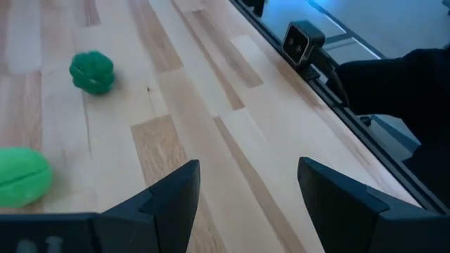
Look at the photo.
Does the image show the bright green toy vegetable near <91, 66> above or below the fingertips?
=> above
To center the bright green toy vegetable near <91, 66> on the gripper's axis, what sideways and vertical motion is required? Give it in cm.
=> 16.5 centimetres to the left; 3.5 centimetres up
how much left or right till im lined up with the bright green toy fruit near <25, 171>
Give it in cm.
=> 17.5 centimetres to the left
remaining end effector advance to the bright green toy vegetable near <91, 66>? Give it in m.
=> 0.169 metres
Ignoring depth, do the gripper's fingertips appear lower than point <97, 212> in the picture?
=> no
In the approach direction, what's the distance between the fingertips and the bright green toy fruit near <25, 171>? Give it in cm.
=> 6.4 centimetres
